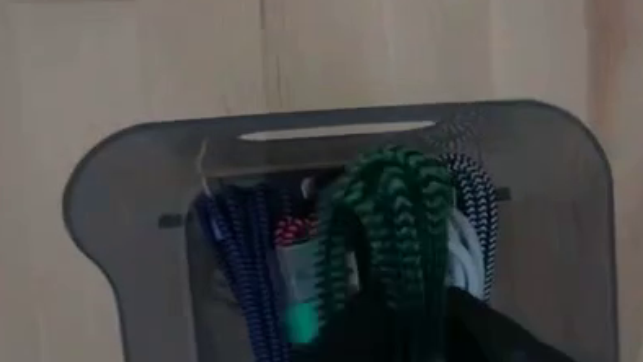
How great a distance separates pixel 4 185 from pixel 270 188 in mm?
105

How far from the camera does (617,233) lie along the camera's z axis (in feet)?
0.694

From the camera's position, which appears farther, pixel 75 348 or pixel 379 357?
pixel 75 348

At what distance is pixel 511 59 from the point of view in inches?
8.41

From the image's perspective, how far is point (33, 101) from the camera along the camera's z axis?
8.39 inches

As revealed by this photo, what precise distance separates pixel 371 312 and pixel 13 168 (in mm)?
178

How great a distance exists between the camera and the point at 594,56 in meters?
0.214

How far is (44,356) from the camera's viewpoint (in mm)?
211

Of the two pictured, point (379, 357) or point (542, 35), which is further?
point (542, 35)

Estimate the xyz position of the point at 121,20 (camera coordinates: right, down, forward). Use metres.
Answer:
(-0.075, -0.061, 0.214)

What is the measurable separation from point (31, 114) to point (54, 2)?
4.3 cm

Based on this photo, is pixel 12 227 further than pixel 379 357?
Yes

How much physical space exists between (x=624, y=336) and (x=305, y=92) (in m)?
0.170

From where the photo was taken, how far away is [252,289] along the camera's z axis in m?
0.187

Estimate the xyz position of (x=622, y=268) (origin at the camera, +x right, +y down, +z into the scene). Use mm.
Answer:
(129, 37, 211)

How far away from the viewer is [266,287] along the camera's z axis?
18.6 centimetres

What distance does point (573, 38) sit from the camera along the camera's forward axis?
214 mm
